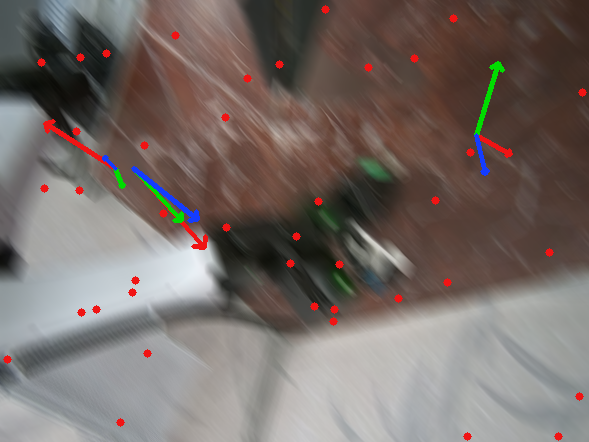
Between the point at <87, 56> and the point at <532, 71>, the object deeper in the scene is the point at <87, 56>.
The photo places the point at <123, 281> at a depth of 8.2 inches.
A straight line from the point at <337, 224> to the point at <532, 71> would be 10.2 inches long.
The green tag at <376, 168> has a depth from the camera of 15.3 inches.
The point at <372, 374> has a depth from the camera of 23.2 inches.
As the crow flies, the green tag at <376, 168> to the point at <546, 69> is 7.7 inches.
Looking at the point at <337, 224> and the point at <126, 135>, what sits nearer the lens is the point at <337, 224>.
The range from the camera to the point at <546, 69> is 11.0 inches.
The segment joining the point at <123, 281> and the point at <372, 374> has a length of 22.8 inches.
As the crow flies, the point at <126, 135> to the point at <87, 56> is 5.1 inches.
